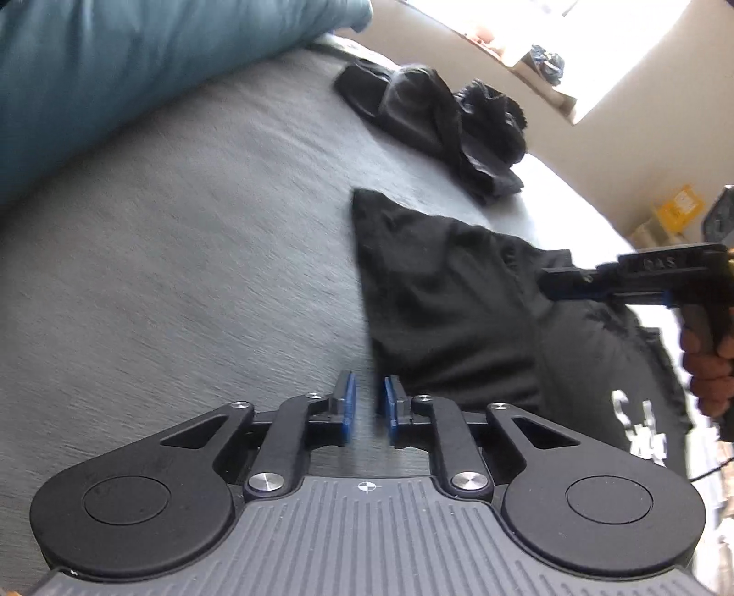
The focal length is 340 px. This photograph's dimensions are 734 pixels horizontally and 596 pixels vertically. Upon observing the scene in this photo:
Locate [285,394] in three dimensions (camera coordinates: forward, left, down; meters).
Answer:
(0.145, 0.036, 0.039)

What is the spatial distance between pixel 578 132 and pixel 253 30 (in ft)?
4.91

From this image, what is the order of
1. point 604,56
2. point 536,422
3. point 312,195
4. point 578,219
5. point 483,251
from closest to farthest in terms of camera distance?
point 536,422 < point 312,195 < point 483,251 < point 578,219 < point 604,56

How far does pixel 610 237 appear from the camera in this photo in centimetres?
71.9

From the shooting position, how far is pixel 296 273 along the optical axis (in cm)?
18.3

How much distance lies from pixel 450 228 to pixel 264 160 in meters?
0.15

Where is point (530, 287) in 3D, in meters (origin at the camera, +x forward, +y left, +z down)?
(0.302, -0.154, -0.018)

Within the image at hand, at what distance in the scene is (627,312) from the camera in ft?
1.40

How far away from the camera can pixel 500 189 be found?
0.36 meters

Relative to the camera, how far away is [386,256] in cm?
21.6

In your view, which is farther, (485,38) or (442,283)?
(485,38)

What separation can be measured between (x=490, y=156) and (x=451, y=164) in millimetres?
64

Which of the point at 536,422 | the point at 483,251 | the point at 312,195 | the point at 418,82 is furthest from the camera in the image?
the point at 418,82

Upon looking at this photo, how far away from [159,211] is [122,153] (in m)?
0.06

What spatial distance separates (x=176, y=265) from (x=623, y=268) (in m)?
0.25

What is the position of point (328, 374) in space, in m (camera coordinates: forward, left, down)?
(0.161, 0.019, 0.032)

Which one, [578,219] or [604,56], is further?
[604,56]

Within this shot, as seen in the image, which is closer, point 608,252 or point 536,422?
point 536,422

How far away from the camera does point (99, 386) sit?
0.345 feet

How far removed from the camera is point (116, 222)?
0.460ft

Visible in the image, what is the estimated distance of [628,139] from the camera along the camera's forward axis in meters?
1.10

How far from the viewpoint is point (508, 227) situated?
36.4 centimetres

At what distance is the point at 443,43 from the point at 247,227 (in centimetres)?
123.9
